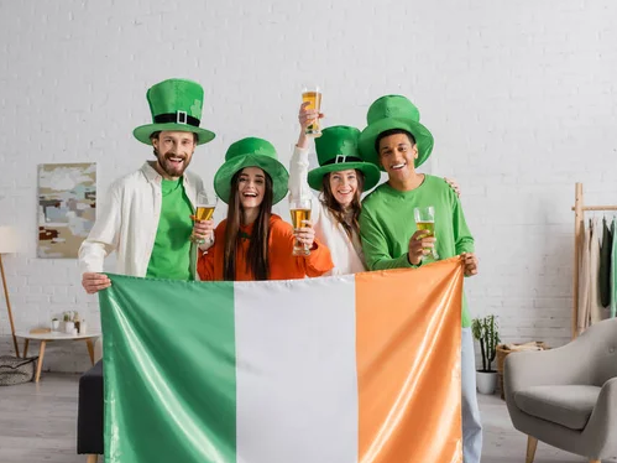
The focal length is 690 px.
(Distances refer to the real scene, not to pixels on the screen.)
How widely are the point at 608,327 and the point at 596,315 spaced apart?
1464 mm

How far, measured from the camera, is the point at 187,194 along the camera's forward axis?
119 inches

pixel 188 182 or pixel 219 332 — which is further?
pixel 188 182

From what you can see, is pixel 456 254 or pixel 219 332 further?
pixel 456 254

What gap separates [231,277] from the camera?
2.84m

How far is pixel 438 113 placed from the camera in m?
5.77

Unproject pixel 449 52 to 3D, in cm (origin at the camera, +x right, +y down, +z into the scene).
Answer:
(118, -149, 576)

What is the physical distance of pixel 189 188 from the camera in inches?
121

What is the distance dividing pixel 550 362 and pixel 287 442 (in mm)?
1904

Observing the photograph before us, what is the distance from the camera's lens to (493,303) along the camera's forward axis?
18.6ft

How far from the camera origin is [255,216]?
2.90 metres

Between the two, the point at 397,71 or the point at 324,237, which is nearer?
the point at 324,237

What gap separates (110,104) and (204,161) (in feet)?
3.58

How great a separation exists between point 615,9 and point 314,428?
4656 mm

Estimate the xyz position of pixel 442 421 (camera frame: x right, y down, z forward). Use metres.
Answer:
(0.48, 0.68, 2.47)

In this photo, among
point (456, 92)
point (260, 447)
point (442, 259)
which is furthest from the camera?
point (456, 92)

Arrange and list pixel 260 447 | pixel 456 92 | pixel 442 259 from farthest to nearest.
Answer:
1. pixel 456 92
2. pixel 442 259
3. pixel 260 447

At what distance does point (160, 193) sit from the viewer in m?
2.95

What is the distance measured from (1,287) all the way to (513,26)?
524 cm

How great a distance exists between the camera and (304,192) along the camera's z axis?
113 inches

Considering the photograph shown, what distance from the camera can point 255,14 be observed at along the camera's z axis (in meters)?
6.14

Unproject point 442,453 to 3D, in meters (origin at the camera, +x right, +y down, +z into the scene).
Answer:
(0.48, 0.79, 2.46)

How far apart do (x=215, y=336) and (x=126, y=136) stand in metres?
4.37
